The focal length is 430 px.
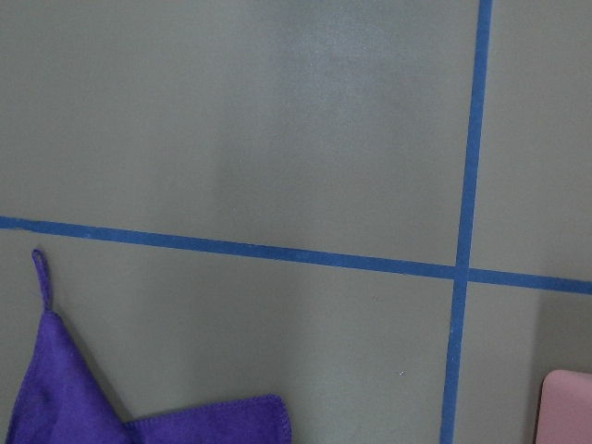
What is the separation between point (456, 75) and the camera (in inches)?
13.01

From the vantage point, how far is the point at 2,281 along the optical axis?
0.335 meters

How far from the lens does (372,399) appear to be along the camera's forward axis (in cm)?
31.8

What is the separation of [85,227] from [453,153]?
11.44 inches

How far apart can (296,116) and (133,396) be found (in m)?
0.249

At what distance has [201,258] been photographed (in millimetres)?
329

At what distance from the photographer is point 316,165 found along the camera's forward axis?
1.083 feet

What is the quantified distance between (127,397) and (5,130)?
232mm

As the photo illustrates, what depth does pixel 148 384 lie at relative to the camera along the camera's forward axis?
32.6 cm

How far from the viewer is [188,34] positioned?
340 mm

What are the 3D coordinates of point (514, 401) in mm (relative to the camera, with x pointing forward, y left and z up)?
(314, -160, -133)

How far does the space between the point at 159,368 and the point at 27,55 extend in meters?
0.272

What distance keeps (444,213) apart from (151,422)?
0.890 ft

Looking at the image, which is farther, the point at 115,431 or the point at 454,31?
the point at 454,31

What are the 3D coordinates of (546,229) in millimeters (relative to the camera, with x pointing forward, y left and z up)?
(320, -187, -7)

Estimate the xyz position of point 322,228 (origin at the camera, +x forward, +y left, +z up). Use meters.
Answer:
(0.327, -0.019, -0.006)

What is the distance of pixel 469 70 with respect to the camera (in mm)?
330

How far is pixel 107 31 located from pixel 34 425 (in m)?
0.309

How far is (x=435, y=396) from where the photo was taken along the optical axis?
0.316 m
